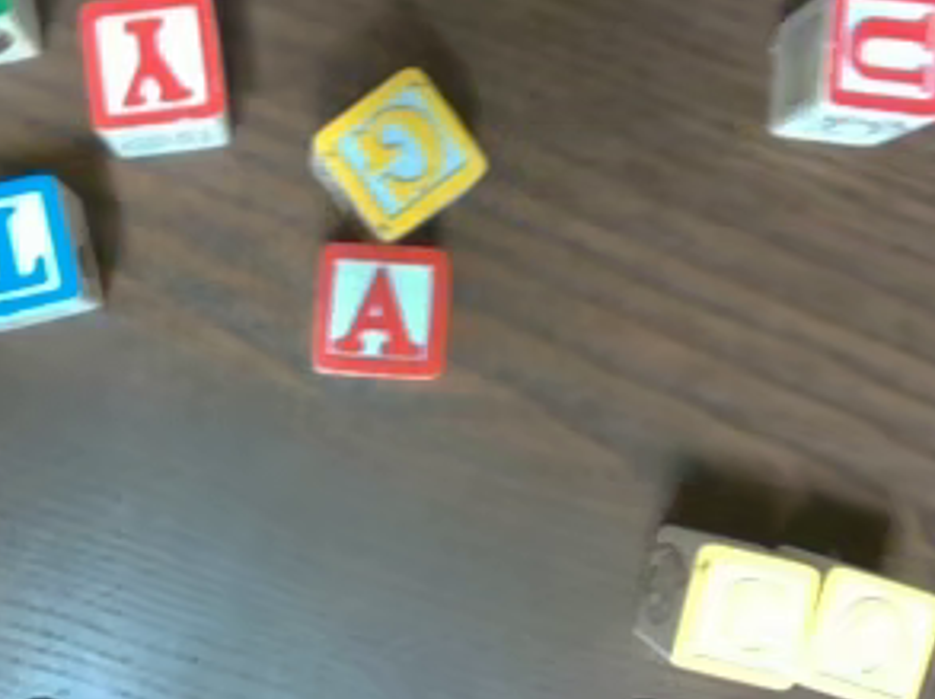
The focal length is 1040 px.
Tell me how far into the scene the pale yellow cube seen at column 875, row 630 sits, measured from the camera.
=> 0.244 meters
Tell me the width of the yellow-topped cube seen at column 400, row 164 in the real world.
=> 0.032 meters
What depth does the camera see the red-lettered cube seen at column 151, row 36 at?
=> 0.235 meters
